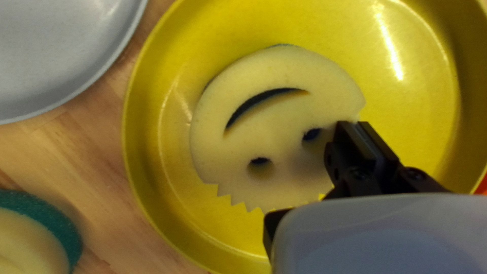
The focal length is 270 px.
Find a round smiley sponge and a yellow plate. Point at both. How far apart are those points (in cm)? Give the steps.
Round smiley sponge: pixel (274, 119), depth ≈ 14.7 cm
Yellow plate: pixel (405, 31), depth ≈ 17.1 cm
Offset across the image ≈ 10.4 cm
Depth offset = 17.1 - 14.7 = 2.4 cm
Distance = √(offset across the image² + depth offset²) = √(10.4² + 2.4²) = 10.7 cm
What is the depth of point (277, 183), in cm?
16.7
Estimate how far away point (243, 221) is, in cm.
22.2
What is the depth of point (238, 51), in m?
0.169
